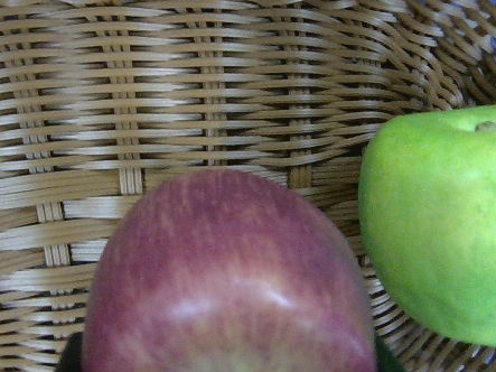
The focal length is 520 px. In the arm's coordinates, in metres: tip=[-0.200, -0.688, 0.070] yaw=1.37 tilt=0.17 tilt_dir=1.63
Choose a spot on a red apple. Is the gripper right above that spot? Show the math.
Red apple: at (227, 323)
Spot straight below the gripper: (219, 351)
Error right in the image ≈ -0.008 m
Error up in the image ≈ 0.026 m
Image right, in the arm's axes = (cos(yaw), sin(yaw)) = (cos(1.37), sin(1.37)) = (0.199, 0.980)
Image up, in the arm's axes = (-sin(yaw), cos(yaw)) = (-0.980, 0.199)
Move = error right · image right + error up · image up = -0.008 · (0.199, 0.980) + 0.026 · (-0.980, 0.199) = (-0.027, -0.003) m
Goal = tip + move = (-0.200, -0.688) + (-0.027, -0.003) = (-0.227, -0.691) m
Distance to move = √((-0.027)² + (-0.003)²) = 0.027 m
Lined up (within 0.02 m)? 0.027 ≥ 0.02, so no
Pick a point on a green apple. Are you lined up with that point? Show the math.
Green apple: at (449, 180)
Spot straight below the gripper: (219, 351)
Error right in the image ≈ 0.070 m
Error up in the image ≈ 0.051 m
Image right, in the arm's axes = (cos(yaw), sin(yaw)) = (cos(1.37), sin(1.37)) = (0.199, 0.980)
Image up, in the arm's axes = (-sin(yaw), cos(yaw)) = (-0.980, 0.199)
Move = error right · image right + error up · image up = 0.070 · (0.199, 0.980) + 0.051 · (-0.980, 0.199) = (-0.036, 0.079) m
Goal = tip + move = (-0.200, -0.688) + (-0.036, 0.079) = (-0.236, -0.609) m
Distance to move = √((-0.036)² + 0.079²) = 0.087 m
Lined up (within 0.02 m)? 0.087 ≥ 0.02, so no
